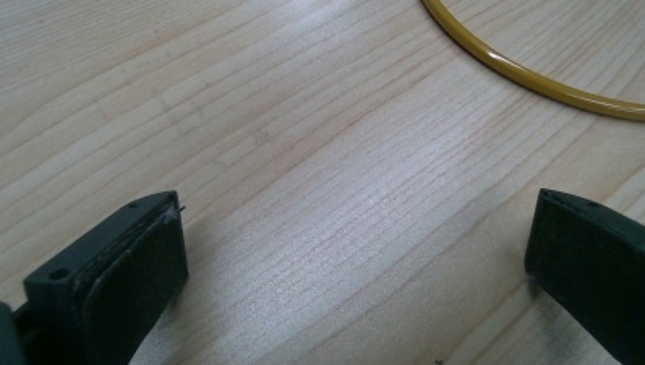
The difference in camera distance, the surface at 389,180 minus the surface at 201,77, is -0.9 in.
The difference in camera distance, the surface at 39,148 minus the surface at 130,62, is -0.8 in.
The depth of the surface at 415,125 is 5.2 in.
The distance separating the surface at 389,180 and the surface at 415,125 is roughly 1.0 in.
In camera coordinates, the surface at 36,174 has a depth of 4.8 in.
